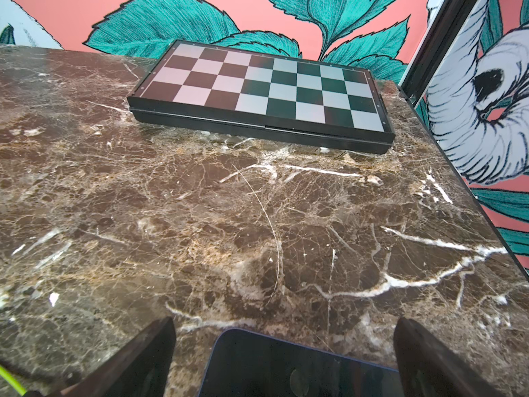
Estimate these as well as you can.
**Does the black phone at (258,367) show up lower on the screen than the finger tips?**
Yes

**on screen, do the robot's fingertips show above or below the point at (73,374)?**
Above

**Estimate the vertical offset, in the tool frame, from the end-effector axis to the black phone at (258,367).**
Down: 5.3 cm

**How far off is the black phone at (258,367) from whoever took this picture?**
13.3 cm

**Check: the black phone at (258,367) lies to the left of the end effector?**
Yes

